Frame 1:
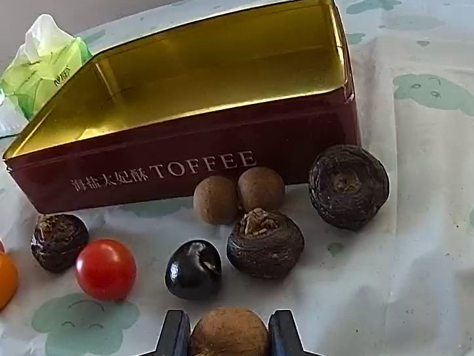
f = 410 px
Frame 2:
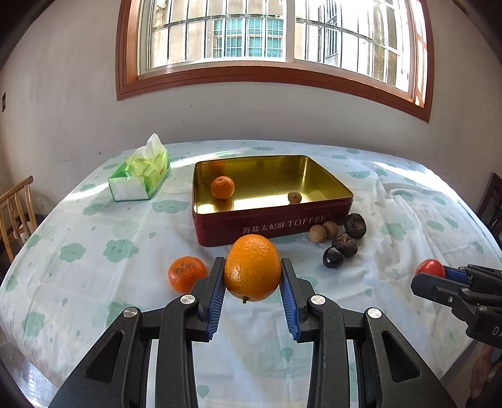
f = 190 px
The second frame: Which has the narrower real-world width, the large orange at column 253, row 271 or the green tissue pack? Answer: The large orange
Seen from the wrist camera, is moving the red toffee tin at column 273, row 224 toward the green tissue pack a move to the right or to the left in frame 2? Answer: Left
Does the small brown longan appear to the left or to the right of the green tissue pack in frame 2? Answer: Right
